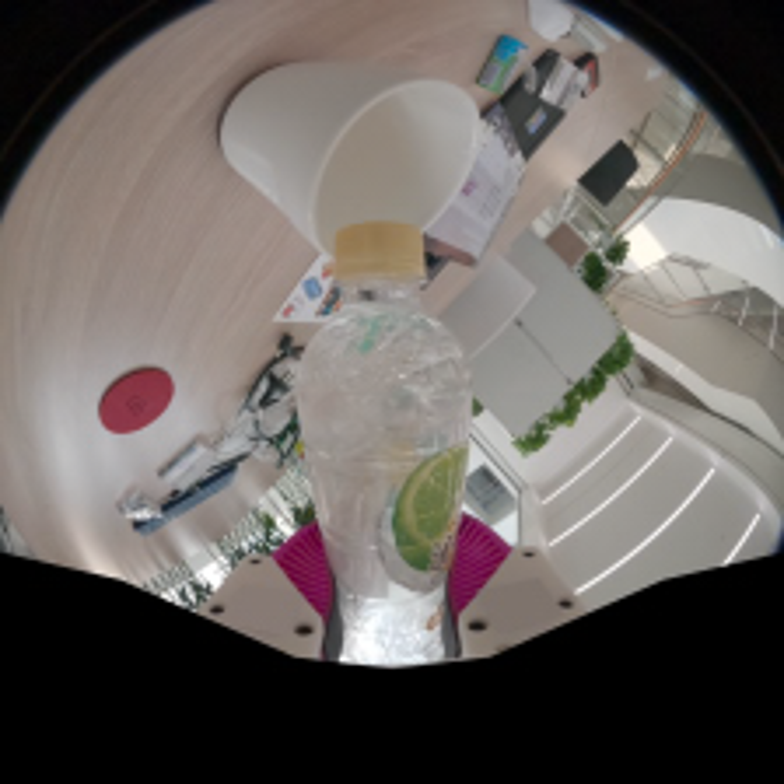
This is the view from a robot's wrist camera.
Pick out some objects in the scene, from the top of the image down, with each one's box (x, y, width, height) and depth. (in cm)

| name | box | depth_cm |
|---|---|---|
| green plant | [606, 238, 24, 28] | 221.3 |
| green plant | [581, 252, 28, 38] | 242.0 |
| green plant | [598, 332, 36, 42] | 239.4 |
| green plant | [581, 368, 25, 34] | 257.5 |
| green plant | [550, 388, 31, 42] | 271.3 |
| green plant | [514, 420, 36, 35] | 287.1 |
| green plant | [224, 546, 28, 24] | 205.5 |

